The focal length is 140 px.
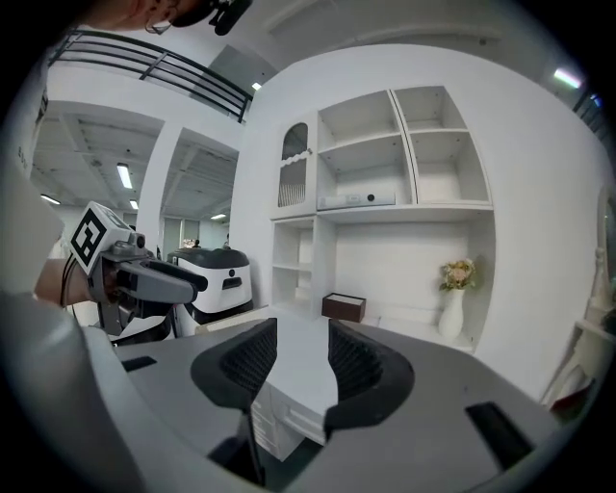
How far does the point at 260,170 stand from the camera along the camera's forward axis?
4.268 feet

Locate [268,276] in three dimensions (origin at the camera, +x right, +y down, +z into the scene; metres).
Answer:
(-0.314, 0.241, 1.178)

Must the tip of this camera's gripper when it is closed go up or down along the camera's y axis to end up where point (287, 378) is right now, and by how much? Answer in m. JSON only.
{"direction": "down", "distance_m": 0.298}

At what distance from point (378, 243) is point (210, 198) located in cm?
458.3

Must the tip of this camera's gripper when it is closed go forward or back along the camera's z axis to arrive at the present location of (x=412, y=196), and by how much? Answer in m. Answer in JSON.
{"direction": "forward", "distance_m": 0.321}

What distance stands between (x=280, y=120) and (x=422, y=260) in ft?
5.531

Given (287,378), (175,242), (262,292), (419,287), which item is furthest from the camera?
(175,242)

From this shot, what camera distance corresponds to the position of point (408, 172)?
1.466 feet

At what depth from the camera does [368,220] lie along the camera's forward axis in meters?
0.695

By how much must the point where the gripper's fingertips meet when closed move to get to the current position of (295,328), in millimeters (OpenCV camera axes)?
(-39, 298, 476)

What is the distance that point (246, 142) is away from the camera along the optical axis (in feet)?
4.970

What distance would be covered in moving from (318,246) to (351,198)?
0.835 feet

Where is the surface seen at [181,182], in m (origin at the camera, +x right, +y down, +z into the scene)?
(-2.820, -1.488, 2.540)

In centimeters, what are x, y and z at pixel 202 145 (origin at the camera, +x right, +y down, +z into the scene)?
(-130.5, -129.5, 138.7)

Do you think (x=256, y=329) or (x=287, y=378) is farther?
(x=287, y=378)

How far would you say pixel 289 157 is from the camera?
0.740m

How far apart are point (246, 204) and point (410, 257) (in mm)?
1446

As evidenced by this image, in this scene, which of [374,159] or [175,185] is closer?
[374,159]

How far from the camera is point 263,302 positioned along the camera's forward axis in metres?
1.208

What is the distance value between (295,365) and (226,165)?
9.714ft

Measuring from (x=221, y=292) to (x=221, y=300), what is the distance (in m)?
0.058

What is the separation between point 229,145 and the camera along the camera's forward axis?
1492mm

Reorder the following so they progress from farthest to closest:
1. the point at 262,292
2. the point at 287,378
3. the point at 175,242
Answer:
the point at 175,242
the point at 262,292
the point at 287,378

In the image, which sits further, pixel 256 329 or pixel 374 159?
pixel 374 159

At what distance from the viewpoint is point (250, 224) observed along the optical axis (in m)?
1.338

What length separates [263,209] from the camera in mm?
1241

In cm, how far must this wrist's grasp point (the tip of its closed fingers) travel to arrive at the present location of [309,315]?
60.5
